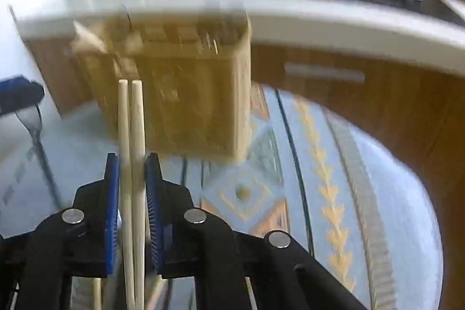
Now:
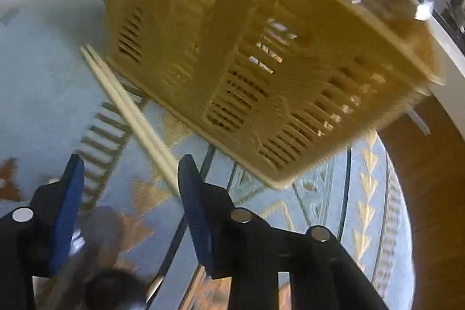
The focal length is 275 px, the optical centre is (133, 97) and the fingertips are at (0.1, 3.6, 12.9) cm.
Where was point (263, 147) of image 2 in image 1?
[208, 140]
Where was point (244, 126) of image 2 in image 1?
[190, 133]
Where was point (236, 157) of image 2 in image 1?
[199, 154]
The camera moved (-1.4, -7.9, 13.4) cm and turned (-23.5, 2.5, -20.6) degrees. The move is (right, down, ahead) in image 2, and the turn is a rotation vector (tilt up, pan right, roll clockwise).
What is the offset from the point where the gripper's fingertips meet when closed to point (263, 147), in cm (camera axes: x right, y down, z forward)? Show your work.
In image 1: (208, 140)
Lens distortion: noticeable, but triangulation still works here
Without the rotation = (208, 140) rotated by (23.5, -2.5, 20.6) degrees = (196, 50)
Shift in y = 50 - 147 = -97 px
Pixels from centre = 50 - 97 = -47 px
Depth = (focal length * move down - pixels from centre * move ahead) / shift = (275 * (-7.9) - (-47) * 13.4) / (-97) = (-2172.5 - (-629.8)) / (-97) = -1542.7 / (-97) = 15.9 cm
Right of the camera ≈ 8.2 cm
Down from the camera ≈ 3.2 cm
From the fingertips = (right, down, depth) - fingertips = (8.2, 3.2, 15.9) - (0.1, 3.6, 12.9) = (8.1, -0.4, 3.0) cm
Between the fingers? no
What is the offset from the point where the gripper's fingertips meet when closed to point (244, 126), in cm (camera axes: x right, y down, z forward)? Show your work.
In image 1: (190, 133)
Lens distortion: small
Without the rotation = (190, 133) rotated by (23.5, -2.5, 20.6) degrees = (183, 37)
Shift in y = 37 - 126 = -89 px
Pixels from centre = 37 - 97 = -60 px
Depth = (focal length * move down - pixels from centre * move ahead) / shift = (275 * (-7.9) - (-60) * 13.4) / (-89) = (-2172.5 - (-804)) / (-89) = -1368.5 / (-89) = 15.4 cm
Right of the camera ≈ 6.6 cm
Down from the camera ≈ 1.7 cm
From the fingertips = (right, down, depth) - fingertips = (6.6, 1.7, 15.4) - (0.1, 3.6, 12.9) = (6.5, -1.9, 2.5) cm
Between the fingers? no
